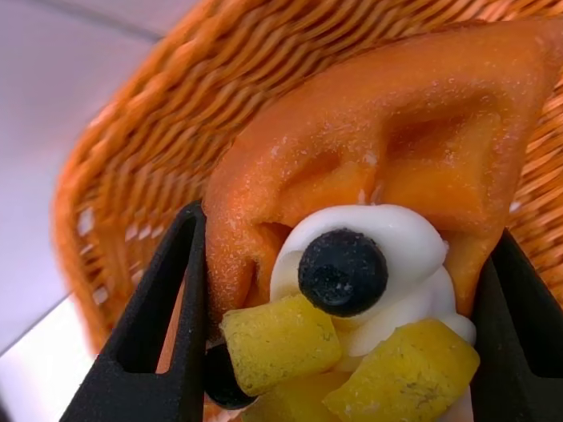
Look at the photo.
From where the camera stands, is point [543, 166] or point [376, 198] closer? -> point [376, 198]
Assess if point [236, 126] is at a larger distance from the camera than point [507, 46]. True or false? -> True.
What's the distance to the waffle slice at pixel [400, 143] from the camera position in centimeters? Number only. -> 9.4
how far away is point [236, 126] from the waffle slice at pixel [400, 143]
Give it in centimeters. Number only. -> 10.9
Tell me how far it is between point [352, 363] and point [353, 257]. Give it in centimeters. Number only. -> 2.0
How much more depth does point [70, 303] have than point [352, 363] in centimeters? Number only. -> 24.3
